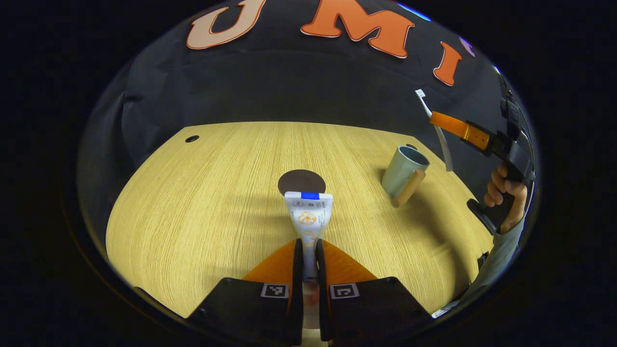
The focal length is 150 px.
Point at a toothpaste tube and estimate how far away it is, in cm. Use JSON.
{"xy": [308, 217], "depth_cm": 14.0}
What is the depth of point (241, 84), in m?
0.396
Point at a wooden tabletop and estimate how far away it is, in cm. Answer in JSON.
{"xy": [193, 217], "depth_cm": 19.5}
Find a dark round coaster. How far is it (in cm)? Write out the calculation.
Location: (301, 182)
Opposite edges: (278, 183), (323, 180)
Span in the image = sqrt((323 - 278)**2 + (183 - 180)**2) = 45 px
Actual span ~ 8.8 cm
Depth = focal length * actual span / span in the image = 150 * 8.8 / 45 = 29.3 cm
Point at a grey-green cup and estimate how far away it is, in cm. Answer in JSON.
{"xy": [402, 171], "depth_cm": 24.7}
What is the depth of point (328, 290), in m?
0.063
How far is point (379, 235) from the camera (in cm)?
20.8
